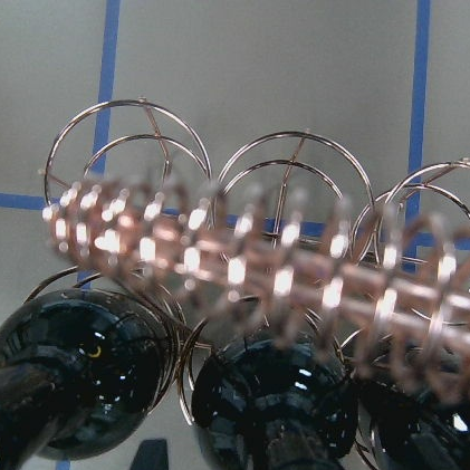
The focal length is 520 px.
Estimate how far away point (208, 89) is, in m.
0.38
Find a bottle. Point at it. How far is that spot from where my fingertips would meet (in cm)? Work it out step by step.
Where the fingertips would meet: at (286, 458), depth ≈ 16.0 cm
Bottle: at (272, 408), depth ≈ 18.5 cm
Forward = object depth - fingertip depth = 18.5 - 16.0 = 2.5 cm
Right of the fingertips ≈ -0.3 cm
Down from the fingertips ≈ -0.9 cm
Total distance = √(forward² + right² + down²) = √(2.5² + (-0.3)² + (-0.9)²) = 2.7 cm
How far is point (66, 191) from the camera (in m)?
0.38
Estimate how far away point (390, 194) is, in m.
0.38
